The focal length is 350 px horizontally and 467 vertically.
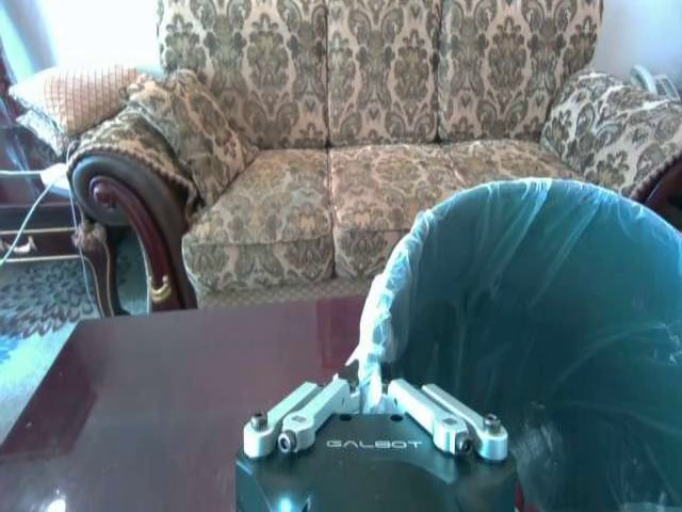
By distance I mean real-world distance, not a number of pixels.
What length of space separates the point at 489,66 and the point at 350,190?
2.767ft

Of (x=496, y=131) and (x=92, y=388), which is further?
(x=496, y=131)

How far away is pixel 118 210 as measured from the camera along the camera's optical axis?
46.45 inches

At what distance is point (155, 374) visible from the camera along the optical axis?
2.386ft

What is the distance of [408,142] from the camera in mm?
1682

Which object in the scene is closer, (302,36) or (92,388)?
(92,388)

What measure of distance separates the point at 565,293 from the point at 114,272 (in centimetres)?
152.2

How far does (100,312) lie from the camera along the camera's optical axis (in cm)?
138.0

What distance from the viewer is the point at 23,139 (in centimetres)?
158.7

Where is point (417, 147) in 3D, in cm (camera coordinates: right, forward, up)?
(33.8, 163.3, 40.0)

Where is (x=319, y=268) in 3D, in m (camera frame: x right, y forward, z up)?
(-0.095, 1.265, -0.020)

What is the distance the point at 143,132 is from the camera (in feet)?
3.99

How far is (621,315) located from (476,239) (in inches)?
4.55

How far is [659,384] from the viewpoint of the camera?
0.814 ft

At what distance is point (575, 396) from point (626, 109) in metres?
1.53

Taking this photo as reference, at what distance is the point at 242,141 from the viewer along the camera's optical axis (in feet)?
5.01

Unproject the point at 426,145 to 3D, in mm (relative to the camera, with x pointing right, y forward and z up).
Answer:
(394, 1679, 419)

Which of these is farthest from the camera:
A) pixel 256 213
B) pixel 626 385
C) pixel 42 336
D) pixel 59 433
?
pixel 42 336

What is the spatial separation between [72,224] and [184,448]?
1.05m

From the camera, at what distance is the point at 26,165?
1438 mm

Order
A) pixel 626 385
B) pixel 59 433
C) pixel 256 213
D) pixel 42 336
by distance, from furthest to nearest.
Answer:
pixel 42 336
pixel 256 213
pixel 59 433
pixel 626 385

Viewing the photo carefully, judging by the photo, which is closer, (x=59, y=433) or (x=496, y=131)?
(x=59, y=433)

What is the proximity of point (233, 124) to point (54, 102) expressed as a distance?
0.69 meters
